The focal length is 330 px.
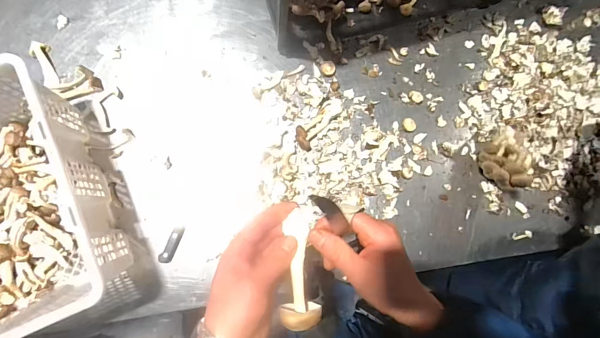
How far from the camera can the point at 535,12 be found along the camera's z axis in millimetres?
723

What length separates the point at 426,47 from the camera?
0.68 m

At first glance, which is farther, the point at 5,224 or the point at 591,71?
the point at 591,71

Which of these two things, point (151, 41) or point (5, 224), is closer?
point (5, 224)

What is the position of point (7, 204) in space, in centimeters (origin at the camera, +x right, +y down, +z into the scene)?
(-48.5, 5.8, 54.5)

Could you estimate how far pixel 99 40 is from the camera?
0.62 meters

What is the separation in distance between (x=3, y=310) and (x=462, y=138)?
33.73 inches

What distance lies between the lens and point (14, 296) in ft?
1.78

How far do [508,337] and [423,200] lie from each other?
339mm

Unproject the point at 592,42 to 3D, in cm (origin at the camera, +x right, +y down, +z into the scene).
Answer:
(64.2, -27.7, 72.3)

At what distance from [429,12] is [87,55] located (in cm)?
67.8

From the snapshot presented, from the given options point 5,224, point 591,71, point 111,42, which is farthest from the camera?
point 591,71

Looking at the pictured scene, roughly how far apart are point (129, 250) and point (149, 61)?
1.152 ft

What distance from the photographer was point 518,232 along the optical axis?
25.31 inches

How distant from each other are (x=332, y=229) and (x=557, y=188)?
23.73 inches

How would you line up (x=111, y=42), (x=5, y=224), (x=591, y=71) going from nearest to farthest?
(x=5, y=224) < (x=111, y=42) < (x=591, y=71)

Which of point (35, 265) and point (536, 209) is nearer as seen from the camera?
point (35, 265)

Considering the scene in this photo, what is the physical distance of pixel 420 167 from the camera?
0.64 m

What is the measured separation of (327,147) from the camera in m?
0.63

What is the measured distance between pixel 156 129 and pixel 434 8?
1.997ft

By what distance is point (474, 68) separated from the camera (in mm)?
687

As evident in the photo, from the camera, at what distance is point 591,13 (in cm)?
72.7

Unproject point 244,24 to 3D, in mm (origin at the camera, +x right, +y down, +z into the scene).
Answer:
(-110, -287, 654)
